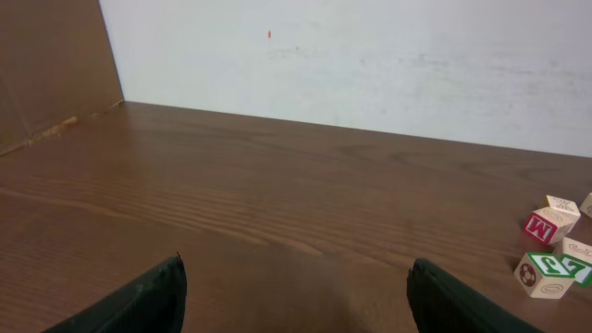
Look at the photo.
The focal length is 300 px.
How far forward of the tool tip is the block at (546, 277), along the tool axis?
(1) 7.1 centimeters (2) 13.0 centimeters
2
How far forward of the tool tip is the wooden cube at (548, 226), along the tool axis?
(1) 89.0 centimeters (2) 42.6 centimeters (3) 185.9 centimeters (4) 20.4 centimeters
4
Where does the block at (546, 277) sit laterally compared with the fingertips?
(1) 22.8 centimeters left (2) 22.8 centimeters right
2
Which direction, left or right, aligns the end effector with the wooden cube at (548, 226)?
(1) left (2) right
2
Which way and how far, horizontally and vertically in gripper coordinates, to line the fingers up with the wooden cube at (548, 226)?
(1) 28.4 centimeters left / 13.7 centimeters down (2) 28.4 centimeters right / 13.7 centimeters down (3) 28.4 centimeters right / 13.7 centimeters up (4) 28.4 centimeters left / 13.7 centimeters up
2
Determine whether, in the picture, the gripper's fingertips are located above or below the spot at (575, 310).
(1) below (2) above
2
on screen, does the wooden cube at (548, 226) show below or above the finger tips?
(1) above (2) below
1
